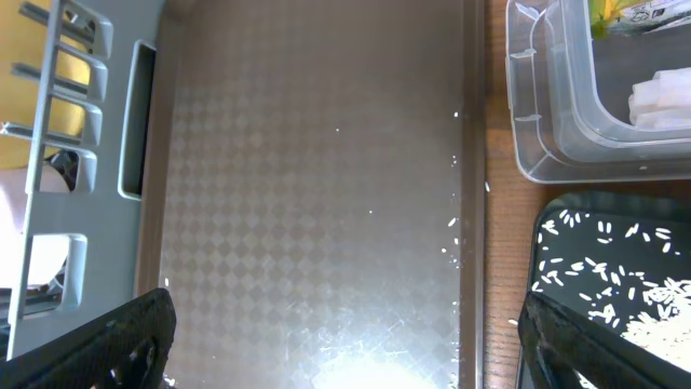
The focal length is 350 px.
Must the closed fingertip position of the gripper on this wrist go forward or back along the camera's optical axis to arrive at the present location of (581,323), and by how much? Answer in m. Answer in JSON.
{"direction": "back", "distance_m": 0.020}

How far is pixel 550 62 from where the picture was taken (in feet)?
0.75

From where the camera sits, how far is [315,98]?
0.29m

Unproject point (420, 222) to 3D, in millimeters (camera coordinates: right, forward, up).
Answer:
(56, 252, -21)

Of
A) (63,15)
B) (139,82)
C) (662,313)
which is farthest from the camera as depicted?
(139,82)

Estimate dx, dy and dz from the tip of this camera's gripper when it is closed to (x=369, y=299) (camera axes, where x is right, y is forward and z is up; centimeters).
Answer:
(2.1, 16.5, -4.4)

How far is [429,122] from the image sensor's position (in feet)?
0.84

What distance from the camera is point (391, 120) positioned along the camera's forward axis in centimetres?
26.6

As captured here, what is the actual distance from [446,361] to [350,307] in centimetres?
7.6

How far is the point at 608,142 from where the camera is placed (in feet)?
0.46

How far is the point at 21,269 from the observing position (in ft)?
0.82

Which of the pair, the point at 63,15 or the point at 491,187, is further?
the point at 63,15

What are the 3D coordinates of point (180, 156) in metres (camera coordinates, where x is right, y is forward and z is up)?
(-0.154, 0.334, 0.035)

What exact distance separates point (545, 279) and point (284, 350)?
0.652 feet

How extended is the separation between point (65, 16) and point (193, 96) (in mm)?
110

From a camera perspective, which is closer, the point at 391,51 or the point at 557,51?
the point at 557,51

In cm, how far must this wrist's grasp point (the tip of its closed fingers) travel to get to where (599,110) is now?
12.8

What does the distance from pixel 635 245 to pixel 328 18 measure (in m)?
0.27

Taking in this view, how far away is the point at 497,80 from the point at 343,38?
0.12m

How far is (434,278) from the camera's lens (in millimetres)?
246

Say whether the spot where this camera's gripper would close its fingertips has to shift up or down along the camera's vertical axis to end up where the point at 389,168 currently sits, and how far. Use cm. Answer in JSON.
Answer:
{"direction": "up", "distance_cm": 5.4}

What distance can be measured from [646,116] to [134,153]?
390 mm

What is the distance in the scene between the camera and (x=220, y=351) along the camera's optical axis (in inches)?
11.81

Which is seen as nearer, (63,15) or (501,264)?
(501,264)

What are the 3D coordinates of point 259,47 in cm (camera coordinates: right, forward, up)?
(-7.4, 31.4, 13.1)

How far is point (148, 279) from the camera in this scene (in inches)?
12.94

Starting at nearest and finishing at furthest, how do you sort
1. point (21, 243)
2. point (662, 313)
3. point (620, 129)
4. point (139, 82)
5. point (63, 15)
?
1. point (620, 129)
2. point (662, 313)
3. point (21, 243)
4. point (63, 15)
5. point (139, 82)
